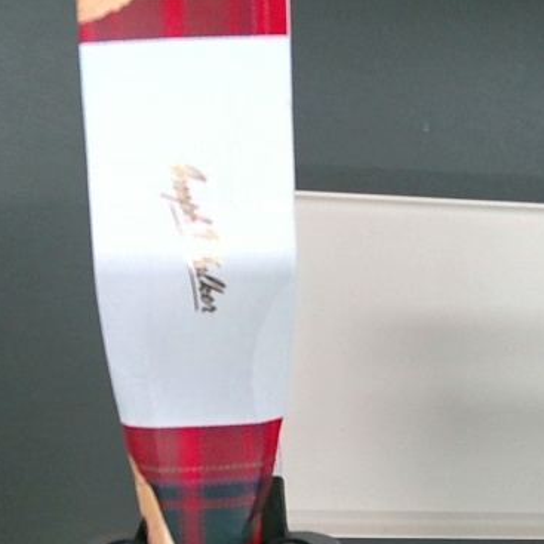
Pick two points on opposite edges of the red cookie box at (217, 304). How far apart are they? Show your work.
Actual span ≈ 3.5 cm
Edges: (98, 308), (292, 303)
Span in the image = √((292 − 98)² + (308 − 303)²) = 194 px
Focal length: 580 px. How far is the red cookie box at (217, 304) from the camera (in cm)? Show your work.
Distance from the camera = focal length × actual span / span in the image = 580 × 3.5 / 194 = 10.5 cm
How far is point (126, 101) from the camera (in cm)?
9.7
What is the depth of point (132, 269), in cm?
10.2
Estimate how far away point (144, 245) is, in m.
0.101
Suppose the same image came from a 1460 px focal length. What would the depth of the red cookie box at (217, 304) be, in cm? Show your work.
Distance from the camera = focal length × actual span / span in the image = 1460 × 3.5 / 194 = 26.3 cm
